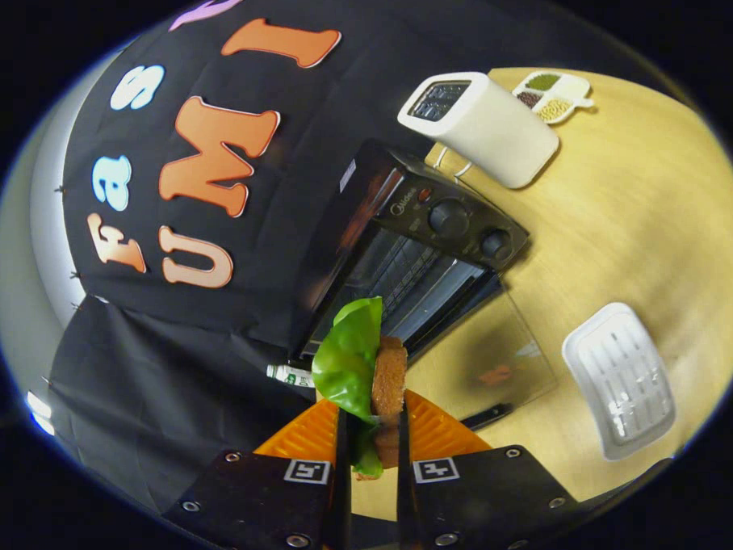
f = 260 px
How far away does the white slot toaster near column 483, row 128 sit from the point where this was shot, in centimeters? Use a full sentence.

From the viewpoint of this photo, the white slot toaster near column 483, row 128 is 20.8 cm away.

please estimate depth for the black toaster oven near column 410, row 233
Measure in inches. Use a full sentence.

From the lens, the black toaster oven near column 410, row 233 is about 8.5 in away.

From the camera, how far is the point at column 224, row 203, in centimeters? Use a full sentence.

The z-distance from the camera to the point at column 224, row 203 is 62.2 cm.

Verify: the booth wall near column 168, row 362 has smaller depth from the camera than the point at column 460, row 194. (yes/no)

no

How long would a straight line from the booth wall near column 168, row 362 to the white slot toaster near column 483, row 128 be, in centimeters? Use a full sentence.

Going straight from the booth wall near column 168, row 362 to the white slot toaster near column 483, row 128 covers 123.4 cm.

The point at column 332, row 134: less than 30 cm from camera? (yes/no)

no

